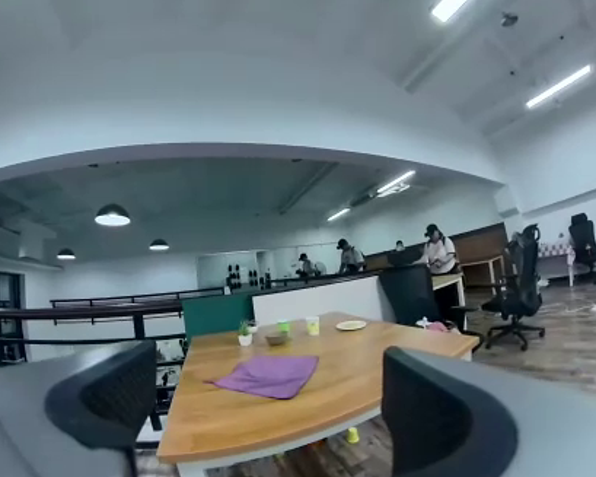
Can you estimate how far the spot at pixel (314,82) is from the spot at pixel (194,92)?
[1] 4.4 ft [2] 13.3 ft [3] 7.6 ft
[1] 4.4 ft

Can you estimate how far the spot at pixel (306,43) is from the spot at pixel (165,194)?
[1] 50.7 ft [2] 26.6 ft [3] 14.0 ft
[3] 14.0 ft

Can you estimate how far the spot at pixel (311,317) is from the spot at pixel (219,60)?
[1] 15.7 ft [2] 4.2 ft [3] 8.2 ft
[3] 8.2 ft

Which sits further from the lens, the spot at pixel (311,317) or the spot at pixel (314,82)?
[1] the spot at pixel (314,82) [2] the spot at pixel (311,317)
[1] the spot at pixel (314,82)

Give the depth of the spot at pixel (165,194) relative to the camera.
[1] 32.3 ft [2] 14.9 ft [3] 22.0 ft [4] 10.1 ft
[2] 14.9 ft

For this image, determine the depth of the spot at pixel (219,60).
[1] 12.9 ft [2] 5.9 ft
[2] 5.9 ft

